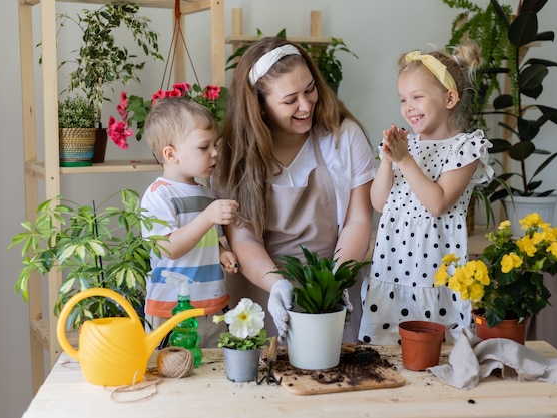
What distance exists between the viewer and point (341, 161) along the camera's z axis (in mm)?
2119

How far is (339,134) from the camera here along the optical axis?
6.94ft

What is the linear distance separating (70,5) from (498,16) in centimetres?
162

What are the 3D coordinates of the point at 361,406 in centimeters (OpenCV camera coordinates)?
(15, 36, 136)

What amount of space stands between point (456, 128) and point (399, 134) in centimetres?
26

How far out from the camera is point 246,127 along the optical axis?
6.73 feet

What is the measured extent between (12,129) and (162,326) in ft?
4.79

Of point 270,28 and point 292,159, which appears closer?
point 292,159

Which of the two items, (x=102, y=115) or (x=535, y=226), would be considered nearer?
(x=535, y=226)

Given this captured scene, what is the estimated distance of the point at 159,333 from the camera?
4.86 feet

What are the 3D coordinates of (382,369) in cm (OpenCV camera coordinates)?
(21, 33, 153)

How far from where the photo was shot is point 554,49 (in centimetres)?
334

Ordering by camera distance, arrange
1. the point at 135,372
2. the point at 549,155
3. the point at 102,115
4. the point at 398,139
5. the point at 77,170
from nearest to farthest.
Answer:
the point at 135,372, the point at 398,139, the point at 77,170, the point at 102,115, the point at 549,155

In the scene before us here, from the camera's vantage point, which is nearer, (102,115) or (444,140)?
(444,140)

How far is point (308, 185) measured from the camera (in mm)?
2124

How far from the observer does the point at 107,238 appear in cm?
155

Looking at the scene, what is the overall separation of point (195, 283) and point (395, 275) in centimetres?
54

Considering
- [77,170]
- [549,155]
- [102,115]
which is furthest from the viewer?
[549,155]

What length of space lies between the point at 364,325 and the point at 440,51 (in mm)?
769

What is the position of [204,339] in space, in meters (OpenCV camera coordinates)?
(-0.20, 0.35, 2.02)

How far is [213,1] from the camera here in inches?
91.5

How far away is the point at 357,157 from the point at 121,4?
91cm

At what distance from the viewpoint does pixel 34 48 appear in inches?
104
